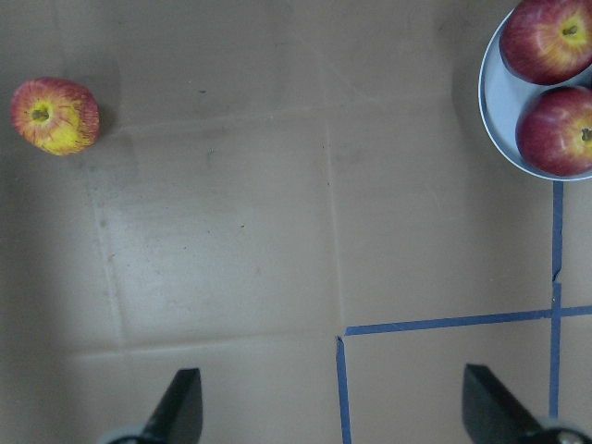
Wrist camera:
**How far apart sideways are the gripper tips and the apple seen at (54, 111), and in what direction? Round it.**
23 cm left

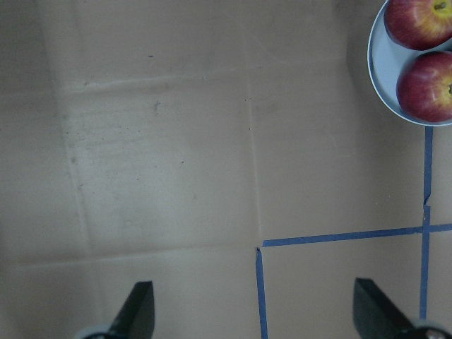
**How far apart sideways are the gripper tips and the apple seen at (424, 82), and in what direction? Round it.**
20 cm right

